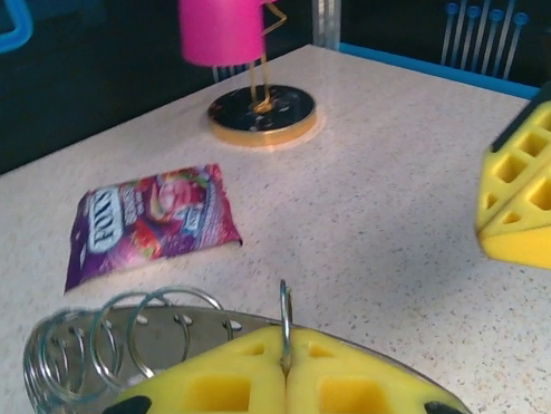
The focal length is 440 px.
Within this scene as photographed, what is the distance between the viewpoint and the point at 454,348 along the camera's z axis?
32.2cm

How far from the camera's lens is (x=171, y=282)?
39.5 cm

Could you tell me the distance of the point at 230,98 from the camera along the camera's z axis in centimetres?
64.3

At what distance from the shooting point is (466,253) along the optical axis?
0.40 m

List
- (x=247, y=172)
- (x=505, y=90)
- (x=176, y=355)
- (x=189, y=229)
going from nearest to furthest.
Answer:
(x=176, y=355) < (x=189, y=229) < (x=247, y=172) < (x=505, y=90)

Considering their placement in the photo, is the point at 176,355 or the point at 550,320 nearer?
the point at 176,355

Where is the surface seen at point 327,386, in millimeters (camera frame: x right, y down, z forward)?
(8, 29, 71)

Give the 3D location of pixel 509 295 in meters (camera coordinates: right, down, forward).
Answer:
(0.193, 0.073, 0.355)

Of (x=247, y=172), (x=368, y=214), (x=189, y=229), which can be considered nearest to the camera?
(x=189, y=229)

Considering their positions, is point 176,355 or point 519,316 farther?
point 519,316

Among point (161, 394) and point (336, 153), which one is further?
point (336, 153)

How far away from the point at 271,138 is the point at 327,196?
5.22 inches

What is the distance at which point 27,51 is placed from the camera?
530mm

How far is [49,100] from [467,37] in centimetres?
64.9

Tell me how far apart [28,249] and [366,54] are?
2.234ft

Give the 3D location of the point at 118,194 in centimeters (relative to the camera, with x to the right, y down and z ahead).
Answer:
(-16.4, -1.3, 45.5)

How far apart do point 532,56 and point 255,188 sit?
0.49m

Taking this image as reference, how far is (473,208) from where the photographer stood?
17.41 inches

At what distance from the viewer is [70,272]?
0.41 metres

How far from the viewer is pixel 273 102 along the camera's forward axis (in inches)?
24.52

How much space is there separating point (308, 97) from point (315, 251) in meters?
0.29

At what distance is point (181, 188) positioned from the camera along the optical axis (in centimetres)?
45.0

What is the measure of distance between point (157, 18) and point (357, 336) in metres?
0.54
